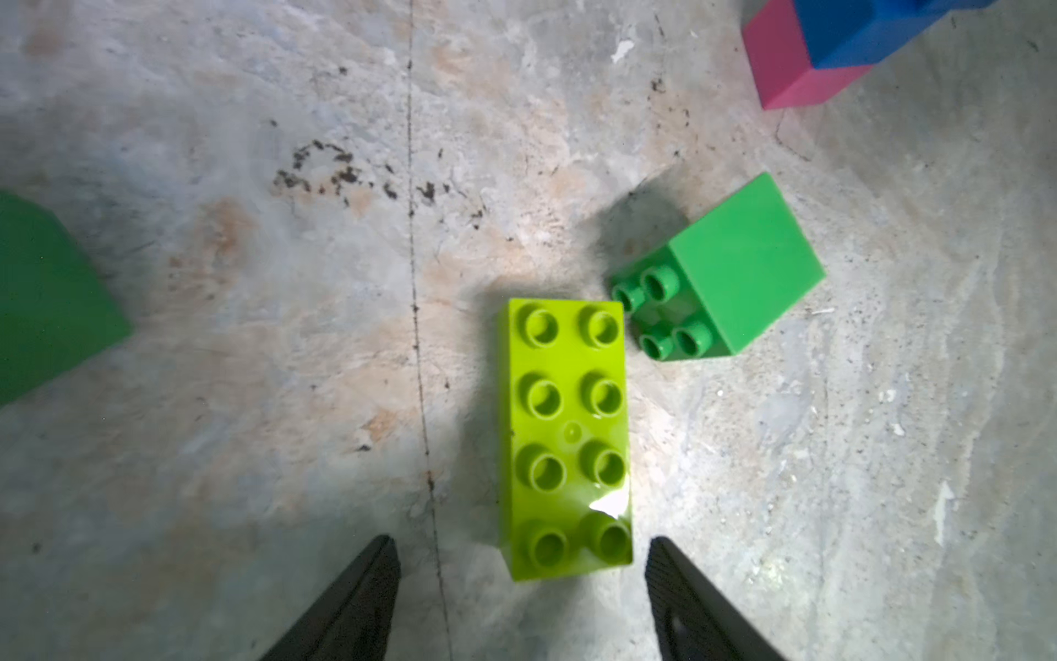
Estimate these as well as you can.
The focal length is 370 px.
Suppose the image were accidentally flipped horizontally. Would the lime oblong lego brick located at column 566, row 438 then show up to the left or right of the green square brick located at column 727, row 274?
Right
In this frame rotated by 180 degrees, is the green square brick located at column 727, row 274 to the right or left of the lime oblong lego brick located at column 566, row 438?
Left
